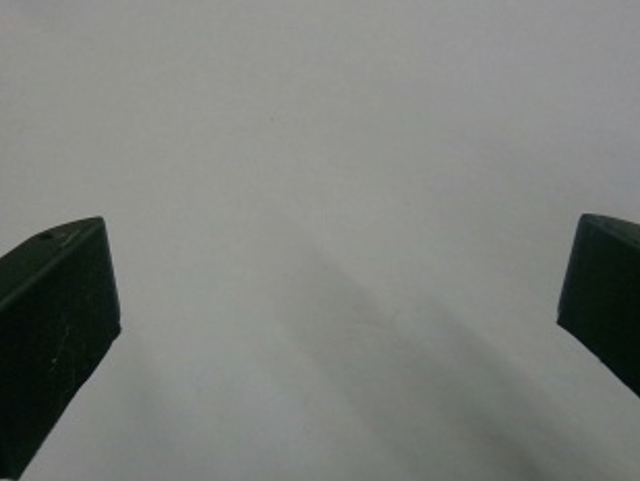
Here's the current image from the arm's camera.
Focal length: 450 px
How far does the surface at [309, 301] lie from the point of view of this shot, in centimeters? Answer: 15.0 cm
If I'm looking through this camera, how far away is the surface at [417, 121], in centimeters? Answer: 18.1 cm
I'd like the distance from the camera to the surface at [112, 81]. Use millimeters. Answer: 225 mm
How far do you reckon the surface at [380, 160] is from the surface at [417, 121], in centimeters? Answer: 2.4 cm
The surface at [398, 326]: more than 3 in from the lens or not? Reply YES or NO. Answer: YES
